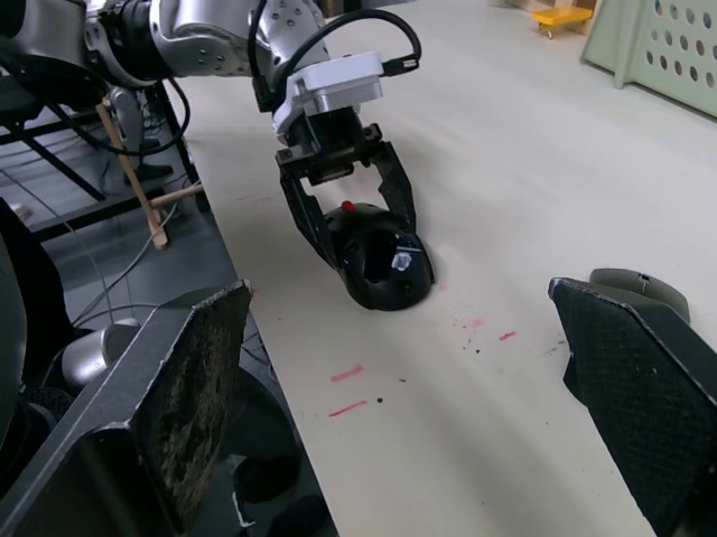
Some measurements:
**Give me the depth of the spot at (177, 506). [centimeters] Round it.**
6 centimeters.

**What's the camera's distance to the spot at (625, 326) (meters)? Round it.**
0.07 meters.

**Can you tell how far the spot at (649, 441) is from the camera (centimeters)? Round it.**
7 centimeters.

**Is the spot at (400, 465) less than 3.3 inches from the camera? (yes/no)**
No.

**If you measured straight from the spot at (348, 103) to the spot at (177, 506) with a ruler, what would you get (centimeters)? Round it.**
24 centimeters.

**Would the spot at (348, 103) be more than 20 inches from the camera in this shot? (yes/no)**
No.

